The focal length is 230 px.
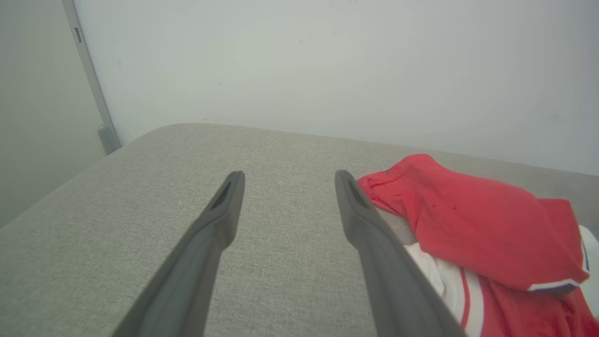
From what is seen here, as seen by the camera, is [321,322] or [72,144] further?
[72,144]

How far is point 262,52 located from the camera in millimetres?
568

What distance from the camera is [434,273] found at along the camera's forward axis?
0.208 meters

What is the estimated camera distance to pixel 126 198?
28.2 centimetres

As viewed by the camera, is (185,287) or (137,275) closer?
(185,287)

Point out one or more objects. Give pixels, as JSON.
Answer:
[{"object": "garment", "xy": [467, 225]}]

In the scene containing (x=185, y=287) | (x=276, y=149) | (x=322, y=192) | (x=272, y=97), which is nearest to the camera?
(x=185, y=287)

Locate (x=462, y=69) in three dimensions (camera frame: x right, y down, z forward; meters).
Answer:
(0.385, -0.218, 0.518)

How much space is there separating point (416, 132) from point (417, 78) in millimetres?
142

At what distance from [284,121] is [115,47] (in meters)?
0.510

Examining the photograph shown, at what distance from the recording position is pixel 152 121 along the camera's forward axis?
2.386 feet

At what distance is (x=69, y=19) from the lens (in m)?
0.558

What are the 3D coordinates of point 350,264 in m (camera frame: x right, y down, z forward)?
(0.051, 0.097, 0.218)

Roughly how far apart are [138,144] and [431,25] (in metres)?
0.646

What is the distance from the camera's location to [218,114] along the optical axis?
0.677 metres

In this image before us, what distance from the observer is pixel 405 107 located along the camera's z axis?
22.97 inches

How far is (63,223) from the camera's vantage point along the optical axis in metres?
0.249

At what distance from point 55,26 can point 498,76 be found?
1.083 m
